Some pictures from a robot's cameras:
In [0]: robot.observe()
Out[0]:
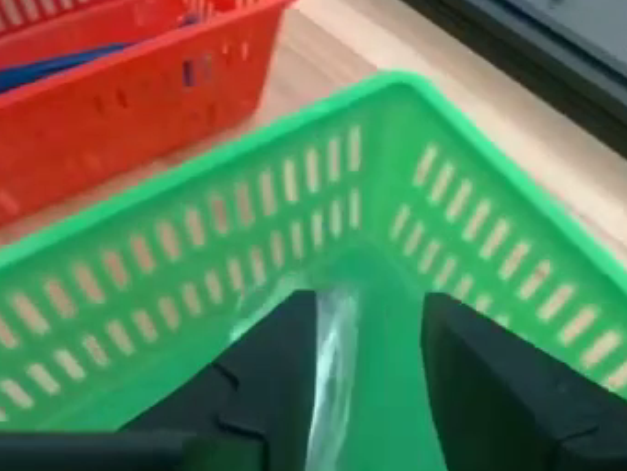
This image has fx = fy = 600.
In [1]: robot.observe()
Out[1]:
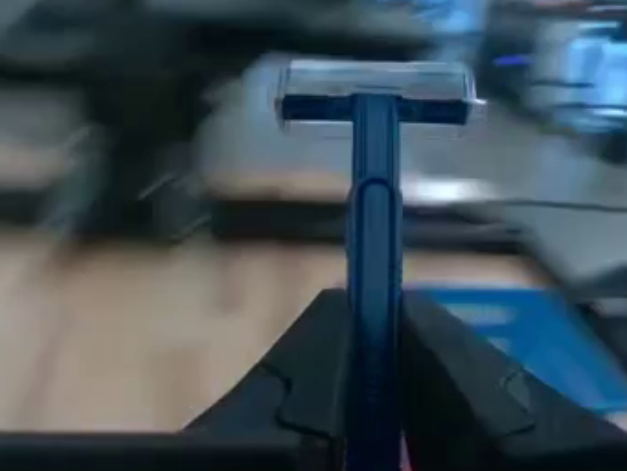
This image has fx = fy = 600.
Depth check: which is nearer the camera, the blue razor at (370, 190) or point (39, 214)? the blue razor at (370, 190)
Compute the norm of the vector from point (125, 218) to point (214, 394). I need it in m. 0.201 m
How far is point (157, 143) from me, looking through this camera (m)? 0.484 m
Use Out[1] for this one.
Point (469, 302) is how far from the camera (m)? 0.401 m
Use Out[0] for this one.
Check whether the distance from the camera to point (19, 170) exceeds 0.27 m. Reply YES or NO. NO
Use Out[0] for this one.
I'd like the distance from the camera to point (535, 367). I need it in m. 0.074 m
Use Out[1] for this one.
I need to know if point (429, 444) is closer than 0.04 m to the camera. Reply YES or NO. NO
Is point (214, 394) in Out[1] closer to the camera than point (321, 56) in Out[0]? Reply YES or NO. NO
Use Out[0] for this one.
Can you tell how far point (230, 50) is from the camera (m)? 0.179 m
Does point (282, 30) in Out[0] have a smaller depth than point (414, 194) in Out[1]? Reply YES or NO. YES
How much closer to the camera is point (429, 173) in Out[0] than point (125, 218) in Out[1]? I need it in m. 0.336 m
